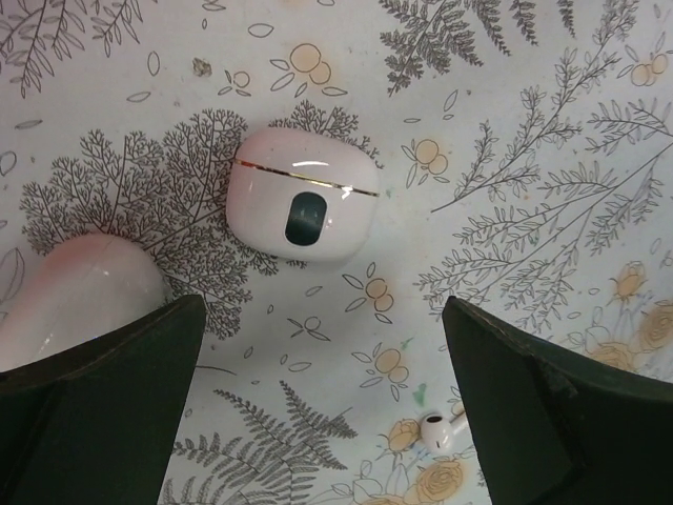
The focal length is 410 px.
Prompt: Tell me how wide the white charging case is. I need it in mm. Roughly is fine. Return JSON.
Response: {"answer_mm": 52}

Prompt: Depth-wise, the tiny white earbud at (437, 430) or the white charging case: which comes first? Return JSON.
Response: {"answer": "white charging case"}

